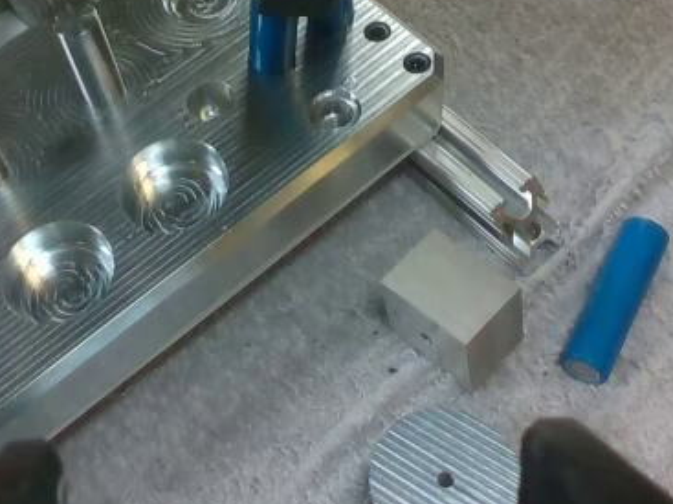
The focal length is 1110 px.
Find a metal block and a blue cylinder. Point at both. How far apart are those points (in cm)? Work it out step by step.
Metal block: pixel (455, 306), depth ≈ 38.6 cm
Blue cylinder: pixel (272, 46), depth ≈ 41.6 cm
Gap across the image ≈ 11.2 cm
Depth gap = 41.6 − 38.6 = 3.0 cm
Distance = √(gap across the image² + depth gap²) = √(11.2² + 3.0²) = 11.6 cm
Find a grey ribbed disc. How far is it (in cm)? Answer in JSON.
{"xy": [442, 495], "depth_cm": 36.3}
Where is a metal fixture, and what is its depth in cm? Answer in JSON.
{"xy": [77, 186], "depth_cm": 41.3}
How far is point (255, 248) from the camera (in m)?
0.409
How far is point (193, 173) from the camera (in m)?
0.411
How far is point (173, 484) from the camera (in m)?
0.405
